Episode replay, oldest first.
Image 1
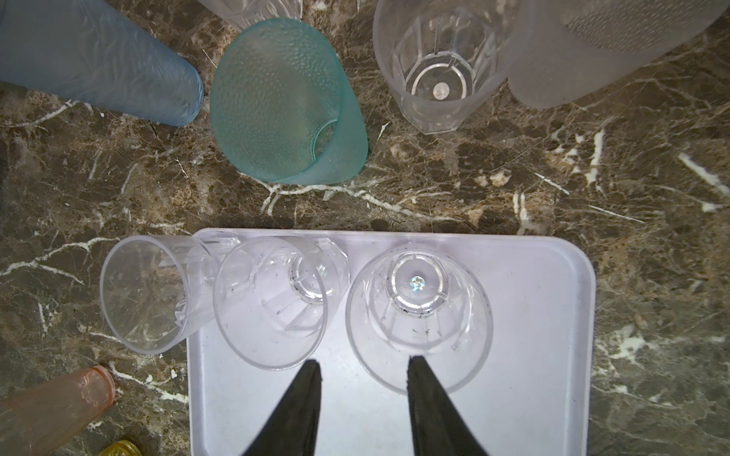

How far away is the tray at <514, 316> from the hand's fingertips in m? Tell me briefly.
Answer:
0.180 m, roughly.
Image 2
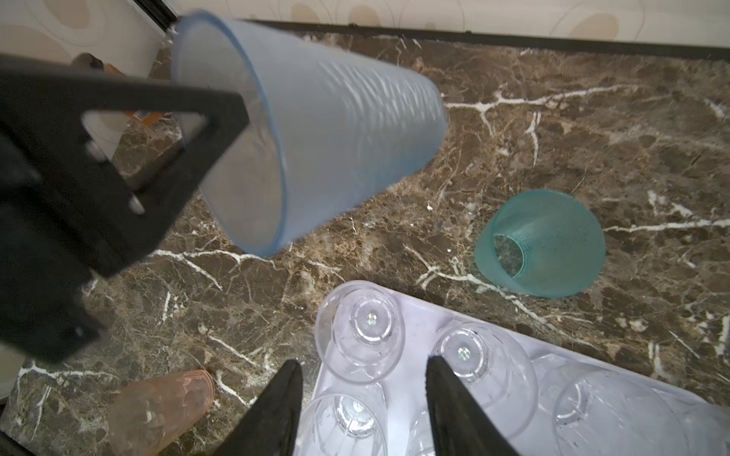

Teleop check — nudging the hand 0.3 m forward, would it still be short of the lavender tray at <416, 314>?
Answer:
no
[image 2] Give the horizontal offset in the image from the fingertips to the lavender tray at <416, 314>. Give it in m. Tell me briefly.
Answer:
0.065 m right, approximately.
